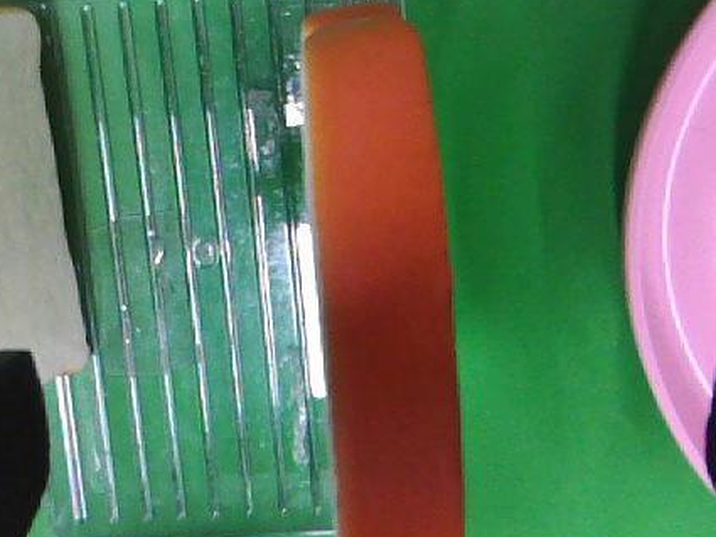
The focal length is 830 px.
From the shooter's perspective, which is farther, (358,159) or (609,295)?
(609,295)

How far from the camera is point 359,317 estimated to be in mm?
117

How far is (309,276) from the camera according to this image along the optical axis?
259mm

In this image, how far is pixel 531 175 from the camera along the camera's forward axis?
0.813 ft

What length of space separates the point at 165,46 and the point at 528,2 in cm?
10.8

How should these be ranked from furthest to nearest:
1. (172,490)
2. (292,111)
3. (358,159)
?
(172,490), (292,111), (358,159)

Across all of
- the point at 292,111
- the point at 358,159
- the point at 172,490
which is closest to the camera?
the point at 358,159

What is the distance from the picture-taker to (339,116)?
117mm

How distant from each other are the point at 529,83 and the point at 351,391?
0.495ft

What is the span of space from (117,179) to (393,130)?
16.2 cm

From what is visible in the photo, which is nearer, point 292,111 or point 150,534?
point 292,111

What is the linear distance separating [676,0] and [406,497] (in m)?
0.177

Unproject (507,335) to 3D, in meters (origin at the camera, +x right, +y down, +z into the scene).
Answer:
(0.046, 0.021, 0.260)

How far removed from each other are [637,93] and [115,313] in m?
0.173

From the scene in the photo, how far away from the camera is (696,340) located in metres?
0.237

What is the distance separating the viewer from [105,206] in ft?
0.847

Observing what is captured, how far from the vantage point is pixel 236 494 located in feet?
0.913

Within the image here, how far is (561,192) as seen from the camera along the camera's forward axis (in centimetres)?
24.8

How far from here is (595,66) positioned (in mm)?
239

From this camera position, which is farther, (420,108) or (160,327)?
(160,327)

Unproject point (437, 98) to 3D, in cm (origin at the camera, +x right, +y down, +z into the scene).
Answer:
(2.4, -5.1, 24.4)

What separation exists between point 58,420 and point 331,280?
0.188 meters

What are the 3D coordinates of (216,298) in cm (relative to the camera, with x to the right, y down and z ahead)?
(-4.4, 0.9, 26.3)
